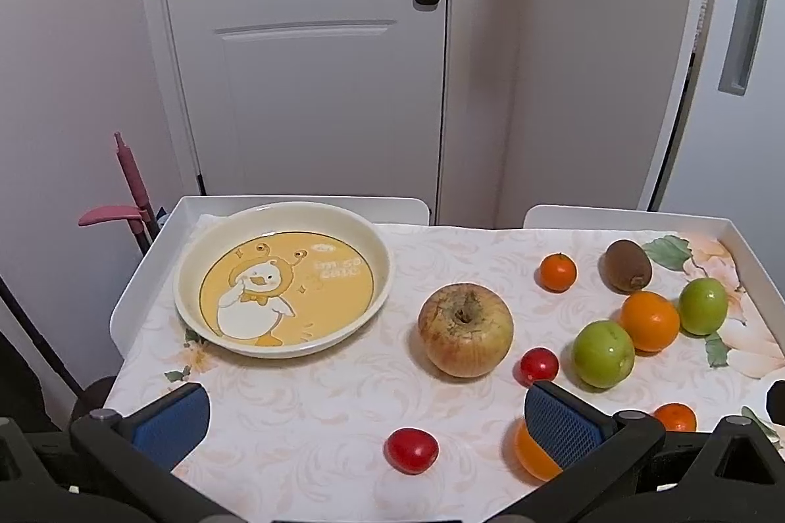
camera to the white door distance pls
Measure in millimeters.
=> From where the picture was taken, the white door is about 1144 millimeters away.
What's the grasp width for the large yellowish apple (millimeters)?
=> The large yellowish apple is approximately 72 millimeters in width.
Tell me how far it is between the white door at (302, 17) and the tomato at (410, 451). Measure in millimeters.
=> The distance of the white door from the tomato is about 1166 millimeters.
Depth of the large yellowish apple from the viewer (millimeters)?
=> The large yellowish apple sits 344 millimeters from the camera.
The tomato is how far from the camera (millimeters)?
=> Along the camera's viewing axis, the tomato is 308 millimeters out.
